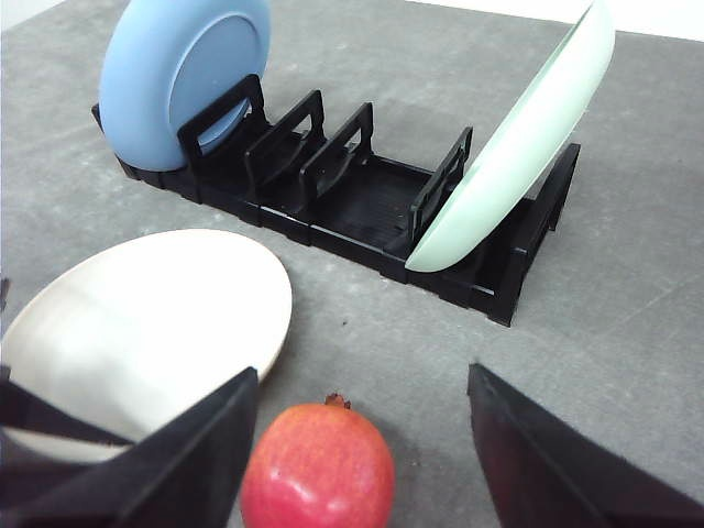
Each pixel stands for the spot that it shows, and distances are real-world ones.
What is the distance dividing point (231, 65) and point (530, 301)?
1.051 feet

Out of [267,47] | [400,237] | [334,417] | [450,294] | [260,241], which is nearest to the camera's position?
[334,417]

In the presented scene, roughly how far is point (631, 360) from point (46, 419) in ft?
1.184

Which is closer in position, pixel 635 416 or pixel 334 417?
pixel 334 417

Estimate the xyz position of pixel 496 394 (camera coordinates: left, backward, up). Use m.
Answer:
(-0.029, -0.107, -0.028)

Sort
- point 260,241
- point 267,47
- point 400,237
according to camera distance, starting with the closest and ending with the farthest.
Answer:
point 400,237 < point 260,241 < point 267,47

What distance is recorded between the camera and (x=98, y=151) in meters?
0.544

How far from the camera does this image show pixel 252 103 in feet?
1.608

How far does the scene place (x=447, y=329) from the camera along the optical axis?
14.10 inches

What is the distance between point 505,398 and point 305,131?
0.415m

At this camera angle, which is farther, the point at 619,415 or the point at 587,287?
the point at 587,287

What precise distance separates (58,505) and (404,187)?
1.342ft

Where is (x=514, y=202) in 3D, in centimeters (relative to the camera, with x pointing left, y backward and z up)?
(-8.1, -26.3, 3.2)

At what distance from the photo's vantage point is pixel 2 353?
347mm

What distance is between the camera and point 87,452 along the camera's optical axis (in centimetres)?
30.0

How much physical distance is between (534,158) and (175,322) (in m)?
0.284

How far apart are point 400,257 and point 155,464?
0.303 metres

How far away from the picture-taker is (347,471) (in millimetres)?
232

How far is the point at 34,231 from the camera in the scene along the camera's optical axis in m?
0.468

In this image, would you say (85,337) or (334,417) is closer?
(334,417)

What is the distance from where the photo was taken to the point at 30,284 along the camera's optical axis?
0.426 meters

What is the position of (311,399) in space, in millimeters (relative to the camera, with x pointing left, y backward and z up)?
(33, -333, -92)

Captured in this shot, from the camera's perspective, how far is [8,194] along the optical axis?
1.668ft
